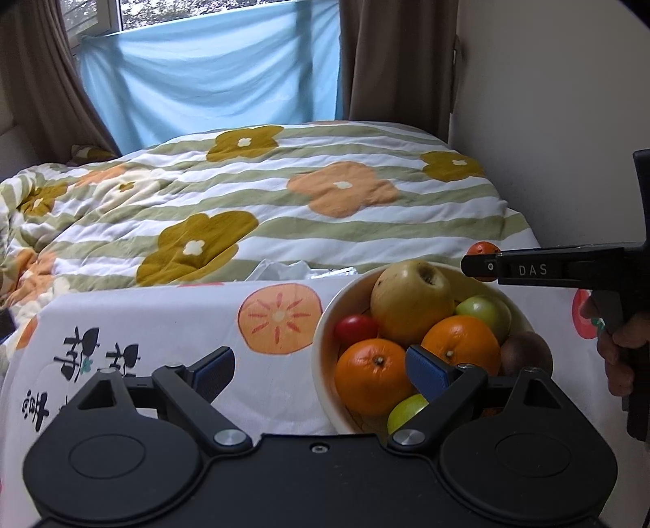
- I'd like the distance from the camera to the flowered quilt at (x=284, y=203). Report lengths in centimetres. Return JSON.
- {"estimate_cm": 72.6}
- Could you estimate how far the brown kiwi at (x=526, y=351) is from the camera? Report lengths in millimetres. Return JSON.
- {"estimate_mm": 182}
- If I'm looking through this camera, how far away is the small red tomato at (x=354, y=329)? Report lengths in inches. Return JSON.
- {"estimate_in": 9.3}
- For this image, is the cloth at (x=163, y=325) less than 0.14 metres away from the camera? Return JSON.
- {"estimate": false}
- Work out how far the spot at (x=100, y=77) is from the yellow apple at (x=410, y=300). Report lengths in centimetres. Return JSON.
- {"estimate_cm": 172.5}
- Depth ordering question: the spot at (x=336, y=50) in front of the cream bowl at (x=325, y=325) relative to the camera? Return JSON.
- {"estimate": false}
